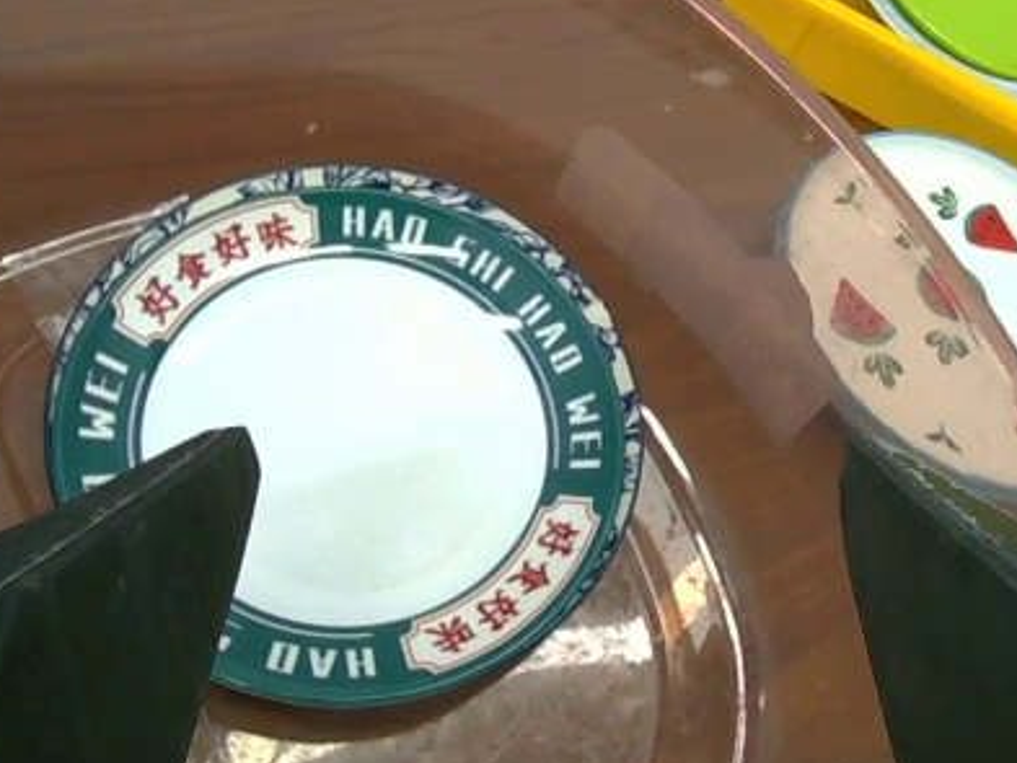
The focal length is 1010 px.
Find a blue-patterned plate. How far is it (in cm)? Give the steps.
Pixel: (423, 373)
Endpoints: (166, 214), (542, 638)
Span in pixels = sqrt((542 - 166)^2 + (638 - 214)^2) = 567 px
Physical span: about 21.5 cm
Depth = focal length * physical span / span in pixels = 1010 * 21.5 / 567 = 38.3 cm
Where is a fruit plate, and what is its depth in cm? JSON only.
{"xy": [27, 42], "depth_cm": 35.7}
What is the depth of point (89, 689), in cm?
9.9
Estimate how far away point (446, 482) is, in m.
0.382
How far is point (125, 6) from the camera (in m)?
0.361
